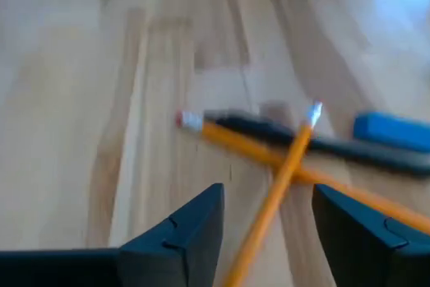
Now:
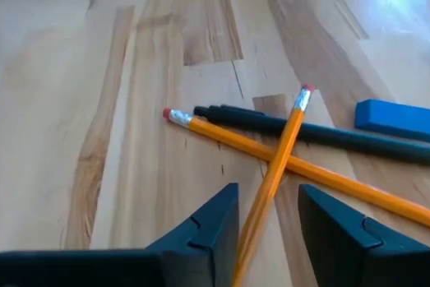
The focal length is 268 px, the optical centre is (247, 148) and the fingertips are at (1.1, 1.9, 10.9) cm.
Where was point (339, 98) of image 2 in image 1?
[339, 108]
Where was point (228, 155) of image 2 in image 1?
[236, 160]
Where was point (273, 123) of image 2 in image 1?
[281, 132]
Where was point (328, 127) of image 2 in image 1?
[330, 137]
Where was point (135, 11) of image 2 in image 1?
[146, 13]
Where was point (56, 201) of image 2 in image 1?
[77, 199]
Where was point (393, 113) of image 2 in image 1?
[390, 125]
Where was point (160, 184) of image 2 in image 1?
[172, 187]
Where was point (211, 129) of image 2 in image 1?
[221, 135]
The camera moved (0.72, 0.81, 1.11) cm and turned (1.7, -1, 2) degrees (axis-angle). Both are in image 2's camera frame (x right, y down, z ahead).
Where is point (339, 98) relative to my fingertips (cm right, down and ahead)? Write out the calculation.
Same point in image 1: (339, 108)
Lens distortion: small
Corrected for the turn = (339, 108) rotated by (-1.7, 1, -2) degrees = (343, 113)
Shift in y = 113 - 98 = 15 px
Pixels from centre = 113 - 148 = -35 px
Depth = (focal length * move down - pixels from centre * move ahead) / shift = (268 * 0.81 - (-35) * 1.11) / 15 = (217.08 - (-38.85)) / 15 = 255.93 / 15 = 17.1 cm
Right of the camera = (x - centre x) * depth / focal length = (339 - 247) * 17.1 / 268 = 5.9 cm
Down from the camera = (y - centre y) * depth / focal length = (98 - 148) * 17.1 / 268 = -3.2 cm
Offset = (right, down, depth) - fingertips = (5.9, -3.2, 17.1) - (1.1, 1.9, 10.9) = (4.8, -5.1, 6.2) cm
Would the fingertips close on that exact spot? no
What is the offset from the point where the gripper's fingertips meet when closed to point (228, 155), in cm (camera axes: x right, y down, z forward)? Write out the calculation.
Same point in image 1: (236, 160)
Lens distortion: small
Corrected for the turn = (236, 160) rotated by (-1.7, 1, -2) degrees = (241, 168)
Shift in x = 241 - 228 = 13 px
Pixels from centre = 241 - 247 = -6 px
Depth = (focal length * move right - pixels from centre * move ahead) / shift = (268 * 0.72 - (-6) * 1.11) / 13 = (192.96 - (-6.66)) / 13 = 199.62 / 13 = 15.4 cm
Right of the camera = (x - centre x) * depth / focal length = (228 - 247) * 15.4 / 268 = -1.1 cm
Down from the camera = (y - centre y) * depth / focal length = (155 - 148) * 15.4 / 268 = 0.4 cm
Offset = (right, down, depth) - fingertips = (-1.1, 0.4, 15.4) - (1.1, 1.9, 10.9) = (-2.2, -1.5, 4.5) cm
Would the fingertips close on that exact spot? no
